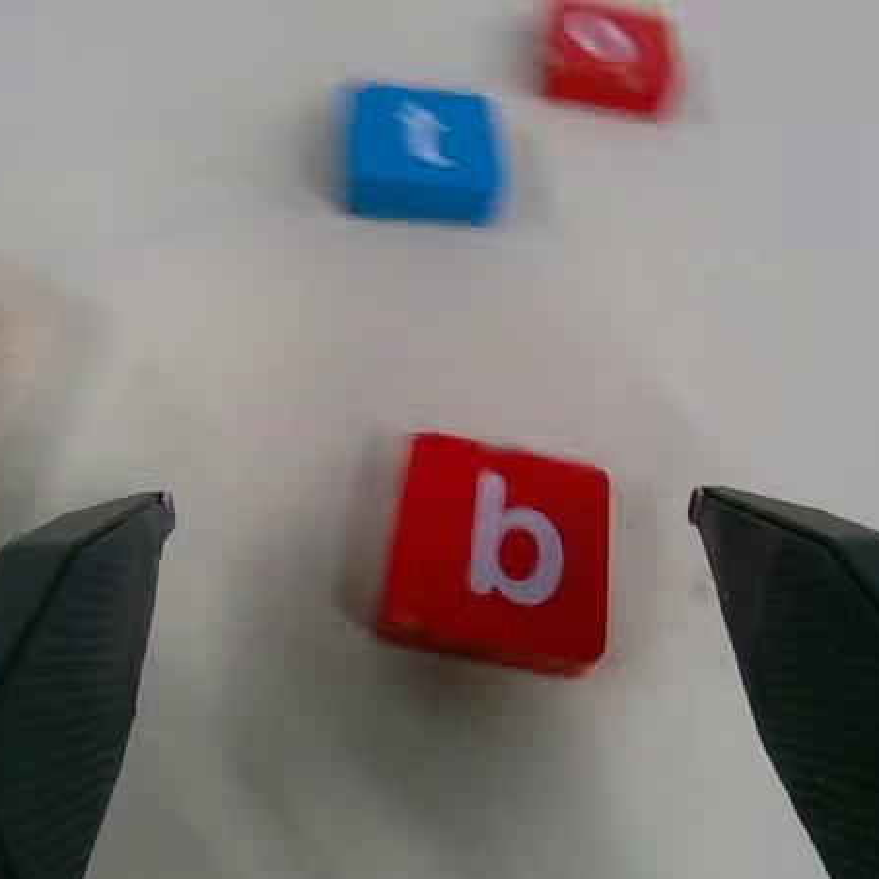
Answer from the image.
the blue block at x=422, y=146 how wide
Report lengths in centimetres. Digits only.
3.2
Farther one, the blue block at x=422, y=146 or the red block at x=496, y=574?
blue block
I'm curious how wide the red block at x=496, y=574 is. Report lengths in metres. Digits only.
0.032
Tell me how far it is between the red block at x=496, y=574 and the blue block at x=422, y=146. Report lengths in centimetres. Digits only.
9.3
